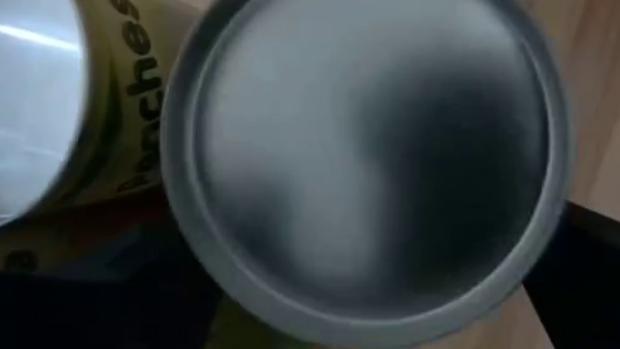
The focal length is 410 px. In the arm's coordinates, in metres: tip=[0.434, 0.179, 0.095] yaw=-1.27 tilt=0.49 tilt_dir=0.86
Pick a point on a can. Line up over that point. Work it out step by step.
Can: at (367, 131)
Going straight down, the gripper lands at: (380, 201)
Gap right in the image ~ 0.006 m, after correcting for the viewing angle (in raw pixels, the point is left of the landing spot)
Gap up in the image ~ 0.016 m
Image right, in the arm's axes = (cos(yaw), sin(yaw)) = (cos(-1.27), sin(-1.27)) = (0.296, -0.955)
Image up, in the arm's axes = (-sin(yaw), cos(yaw)) = (0.955, 0.296)
Move = gap right * image right + gap up * image up = 0.006 * (0.296, -0.955) + 0.016 * (0.955, 0.296) = (0.017, -0.001) m
Goal = tip + move = (0.434, 0.179) + (0.017, -0.001) = (0.451, 0.178) m
Length of the move = sqrt(0.017**2 + (-0.001)**2) = 0.017 m
Lined up before the move (within 0.02 m)? 0.017 < 0.02, so yes
